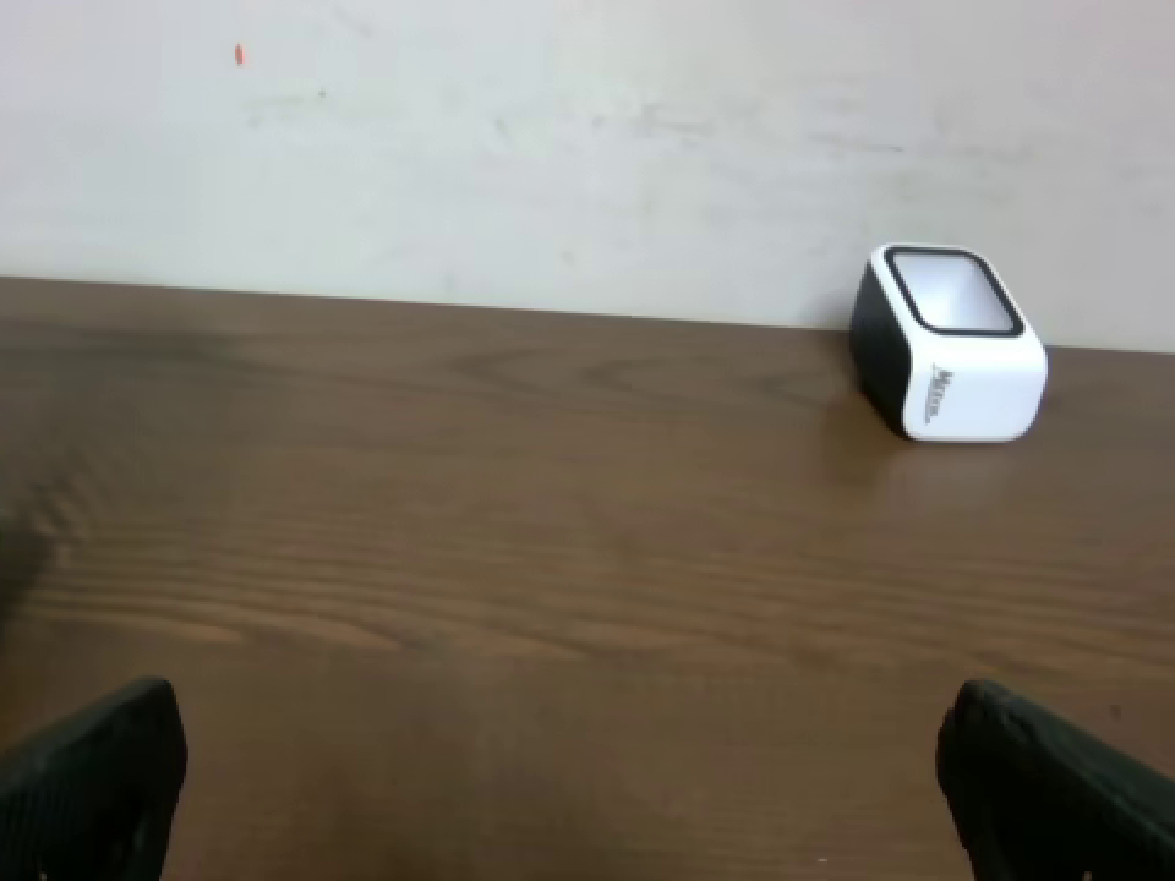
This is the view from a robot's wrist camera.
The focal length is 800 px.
The span of the white barcode scanner from edge to edge is 11.3cm.
In this image, the depth of the white barcode scanner is roughly 45.8cm.
